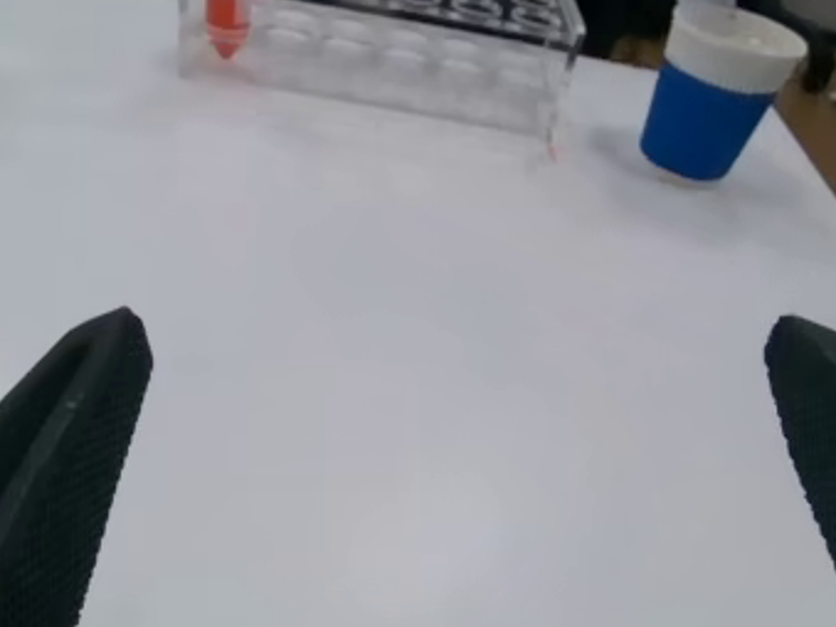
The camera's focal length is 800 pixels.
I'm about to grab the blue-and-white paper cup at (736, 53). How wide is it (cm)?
6.4
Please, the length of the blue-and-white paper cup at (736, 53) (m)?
0.102
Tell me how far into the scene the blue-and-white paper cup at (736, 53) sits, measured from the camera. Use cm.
44.0
